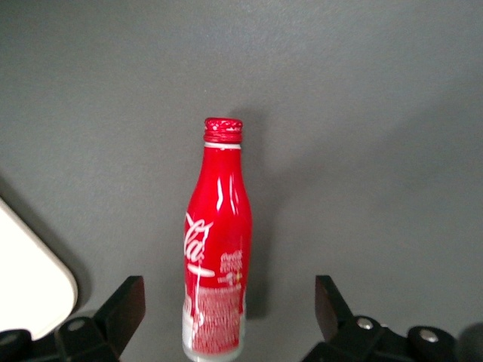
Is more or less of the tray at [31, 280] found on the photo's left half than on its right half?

more

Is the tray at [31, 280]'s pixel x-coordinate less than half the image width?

yes

